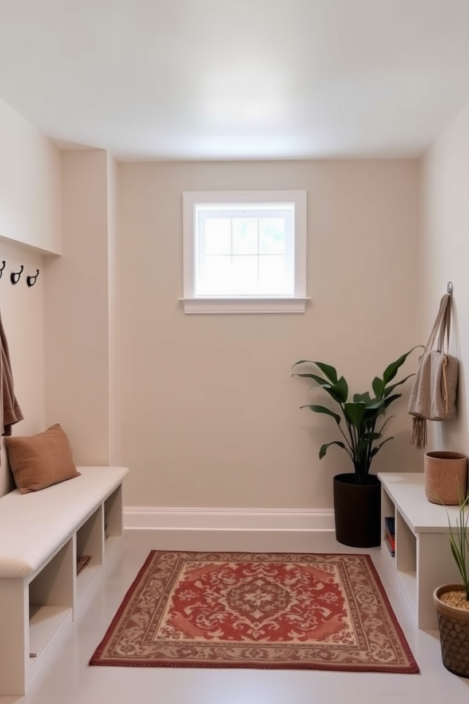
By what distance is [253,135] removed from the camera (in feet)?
12.3

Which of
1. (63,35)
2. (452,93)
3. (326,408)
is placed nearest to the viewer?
(63,35)

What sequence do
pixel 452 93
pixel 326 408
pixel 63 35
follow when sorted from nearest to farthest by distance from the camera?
pixel 63 35, pixel 452 93, pixel 326 408

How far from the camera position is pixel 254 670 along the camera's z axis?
254cm

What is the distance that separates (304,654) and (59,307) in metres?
2.50

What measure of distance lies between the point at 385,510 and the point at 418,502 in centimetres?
65

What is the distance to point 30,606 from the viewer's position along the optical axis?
2.95 metres

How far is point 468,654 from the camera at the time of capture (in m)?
2.44

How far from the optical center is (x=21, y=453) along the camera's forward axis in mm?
3372

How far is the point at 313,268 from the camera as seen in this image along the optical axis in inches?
171

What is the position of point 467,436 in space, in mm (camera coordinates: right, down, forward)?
(1167, 423, 3251)

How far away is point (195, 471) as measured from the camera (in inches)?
172

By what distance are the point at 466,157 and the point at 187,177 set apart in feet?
6.05

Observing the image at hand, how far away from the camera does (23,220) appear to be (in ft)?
11.3

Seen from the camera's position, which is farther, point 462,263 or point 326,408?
point 326,408

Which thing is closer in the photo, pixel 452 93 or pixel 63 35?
pixel 63 35

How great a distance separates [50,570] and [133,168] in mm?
2630

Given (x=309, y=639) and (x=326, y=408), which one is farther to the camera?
(x=326, y=408)

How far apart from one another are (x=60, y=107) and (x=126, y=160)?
1063 mm

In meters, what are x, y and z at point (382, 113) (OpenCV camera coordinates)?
(0.76, -1.22, 3.38)

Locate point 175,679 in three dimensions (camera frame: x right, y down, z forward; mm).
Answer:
(-229, 1261, 2472)

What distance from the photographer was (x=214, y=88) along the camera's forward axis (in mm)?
3023

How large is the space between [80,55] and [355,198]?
7.15 feet
